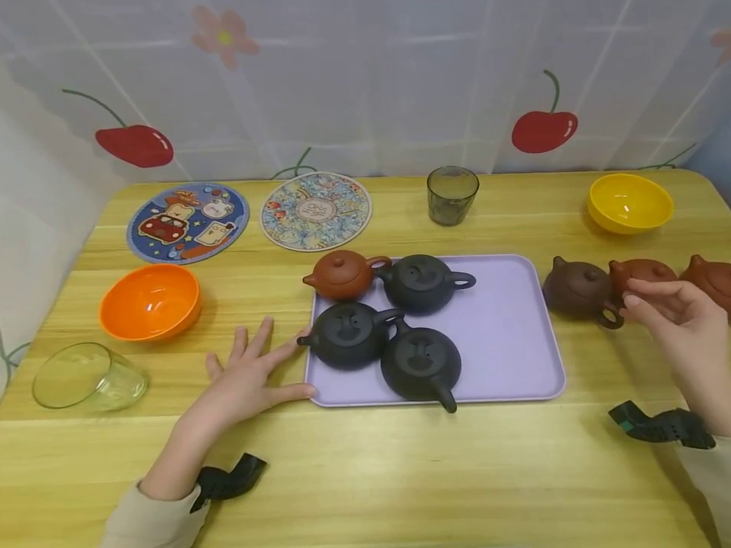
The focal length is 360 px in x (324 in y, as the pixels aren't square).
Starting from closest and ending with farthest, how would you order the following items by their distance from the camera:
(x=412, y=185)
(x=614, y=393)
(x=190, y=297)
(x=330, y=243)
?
(x=614, y=393) < (x=190, y=297) < (x=330, y=243) < (x=412, y=185)

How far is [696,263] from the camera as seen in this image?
1.394 feet

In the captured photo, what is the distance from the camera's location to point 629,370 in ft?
1.330

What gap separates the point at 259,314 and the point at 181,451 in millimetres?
202

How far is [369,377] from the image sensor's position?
0.437 metres

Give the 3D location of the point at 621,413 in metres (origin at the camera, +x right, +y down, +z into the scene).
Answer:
(0.250, 0.152, 0.334)

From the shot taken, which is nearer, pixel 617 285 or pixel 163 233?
pixel 617 285

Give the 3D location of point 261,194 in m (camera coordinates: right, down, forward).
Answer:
(-0.172, -0.147, 0.626)

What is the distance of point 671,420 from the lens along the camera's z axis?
30.7 cm

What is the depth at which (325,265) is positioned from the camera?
462mm

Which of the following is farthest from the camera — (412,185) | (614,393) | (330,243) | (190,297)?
(412,185)

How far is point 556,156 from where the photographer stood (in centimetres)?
57.4

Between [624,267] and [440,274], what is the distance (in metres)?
0.229

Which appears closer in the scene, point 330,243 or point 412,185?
point 330,243

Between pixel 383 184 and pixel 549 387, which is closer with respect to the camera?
pixel 549 387

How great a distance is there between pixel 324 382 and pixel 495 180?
0.449 m

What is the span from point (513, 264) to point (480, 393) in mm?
201

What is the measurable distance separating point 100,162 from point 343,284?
0.447m

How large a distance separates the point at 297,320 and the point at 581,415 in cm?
36.6

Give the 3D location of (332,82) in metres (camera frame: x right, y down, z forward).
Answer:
(-0.043, -0.280, 0.483)

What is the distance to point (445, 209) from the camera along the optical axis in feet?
1.741

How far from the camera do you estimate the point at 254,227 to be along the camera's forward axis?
58.3 cm

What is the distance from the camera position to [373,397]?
42.6 cm
